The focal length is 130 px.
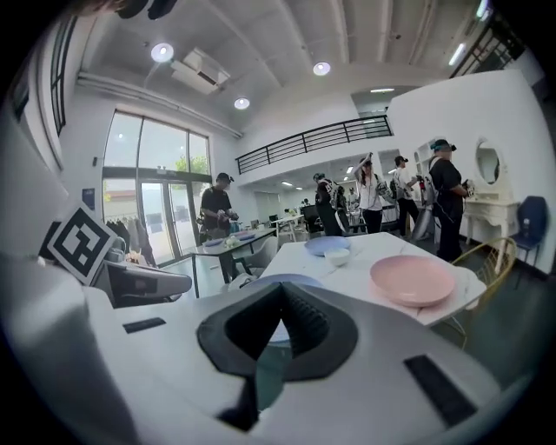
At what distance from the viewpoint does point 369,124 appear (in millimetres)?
3348

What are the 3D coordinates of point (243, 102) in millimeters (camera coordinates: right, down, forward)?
(-1314, -4048, 3502)

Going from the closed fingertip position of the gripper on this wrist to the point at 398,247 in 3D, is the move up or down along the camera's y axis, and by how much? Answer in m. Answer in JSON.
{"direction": "down", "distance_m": 0.067}

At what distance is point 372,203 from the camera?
1691 millimetres

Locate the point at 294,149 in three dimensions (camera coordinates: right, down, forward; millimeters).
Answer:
(441, -2622, 4474)

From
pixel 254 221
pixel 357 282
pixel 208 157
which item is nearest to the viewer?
pixel 357 282

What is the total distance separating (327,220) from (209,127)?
5.741 m

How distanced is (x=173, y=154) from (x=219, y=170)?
5.761 ft

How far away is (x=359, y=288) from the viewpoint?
0.319 metres

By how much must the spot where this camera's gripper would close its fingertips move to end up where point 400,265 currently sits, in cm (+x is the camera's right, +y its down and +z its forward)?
(40.0, 9.4, 22.8)

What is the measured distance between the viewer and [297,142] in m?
4.392

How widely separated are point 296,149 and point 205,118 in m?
3.536

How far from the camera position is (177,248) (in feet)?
10.538

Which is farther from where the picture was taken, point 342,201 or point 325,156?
point 325,156

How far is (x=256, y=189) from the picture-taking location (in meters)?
6.696

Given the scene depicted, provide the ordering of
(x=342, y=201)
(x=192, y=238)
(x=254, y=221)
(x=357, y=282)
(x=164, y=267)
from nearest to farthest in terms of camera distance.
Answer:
(x=357, y=282) < (x=342, y=201) < (x=164, y=267) < (x=192, y=238) < (x=254, y=221)

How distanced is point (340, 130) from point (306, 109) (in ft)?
5.172

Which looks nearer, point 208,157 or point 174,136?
point 174,136

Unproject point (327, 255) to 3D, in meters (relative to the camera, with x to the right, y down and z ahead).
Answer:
(0.172, 0.133, 0.479)

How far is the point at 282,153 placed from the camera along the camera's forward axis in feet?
15.288

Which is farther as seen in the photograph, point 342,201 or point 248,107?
point 248,107

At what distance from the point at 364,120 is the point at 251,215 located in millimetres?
5955

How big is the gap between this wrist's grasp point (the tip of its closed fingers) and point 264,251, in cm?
98.3

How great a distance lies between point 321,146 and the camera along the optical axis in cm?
412.0

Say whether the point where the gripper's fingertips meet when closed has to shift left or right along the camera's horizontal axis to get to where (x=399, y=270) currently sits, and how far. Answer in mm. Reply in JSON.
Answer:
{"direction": "right", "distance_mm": 383}

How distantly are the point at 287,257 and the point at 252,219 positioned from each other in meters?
5.740

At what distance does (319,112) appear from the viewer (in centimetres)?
388.7
